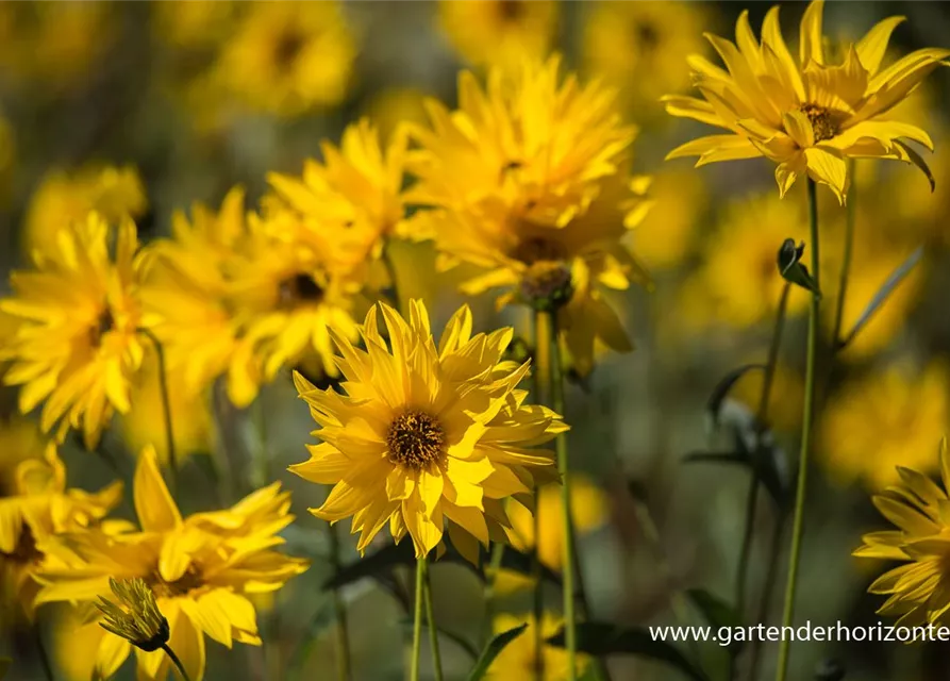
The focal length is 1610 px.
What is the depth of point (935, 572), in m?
0.405
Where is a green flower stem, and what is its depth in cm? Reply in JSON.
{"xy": [761, 429], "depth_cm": 47.5}
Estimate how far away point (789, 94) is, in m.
0.420
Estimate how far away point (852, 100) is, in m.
0.418
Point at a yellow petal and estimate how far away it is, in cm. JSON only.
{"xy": [153, 496], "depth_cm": 43.6}
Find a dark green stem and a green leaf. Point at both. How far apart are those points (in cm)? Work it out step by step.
Dark green stem: at (846, 254), depth ~ 46.3 cm
Green leaf: at (883, 295), depth ~ 44.6 cm
Difference across the image ~ 1.4 cm
Depth difference = 46.3 - 44.6 = 1.7 cm
Distance = sqrt(difference across the image**2 + depth difference**2) = sqrt(1.4**2 + 1.7**2) = 2.2 cm
